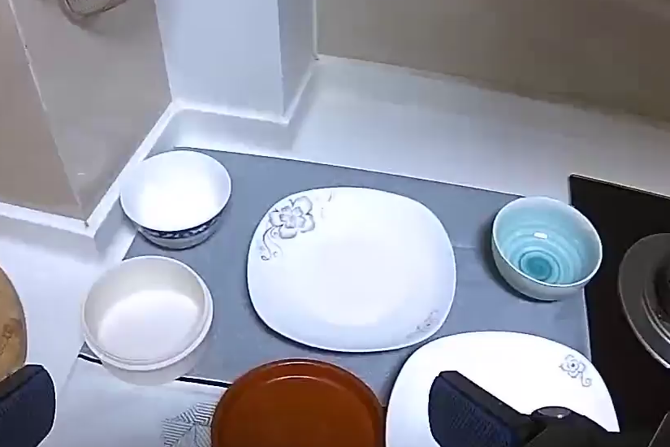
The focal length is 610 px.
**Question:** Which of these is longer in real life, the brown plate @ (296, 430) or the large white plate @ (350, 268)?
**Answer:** large white plate

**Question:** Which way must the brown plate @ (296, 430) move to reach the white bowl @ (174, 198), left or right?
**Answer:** left

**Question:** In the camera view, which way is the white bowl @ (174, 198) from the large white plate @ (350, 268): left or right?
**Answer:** left

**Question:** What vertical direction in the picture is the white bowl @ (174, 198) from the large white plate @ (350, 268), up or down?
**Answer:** up

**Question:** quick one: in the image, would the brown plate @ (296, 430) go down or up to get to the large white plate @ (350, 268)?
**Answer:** up

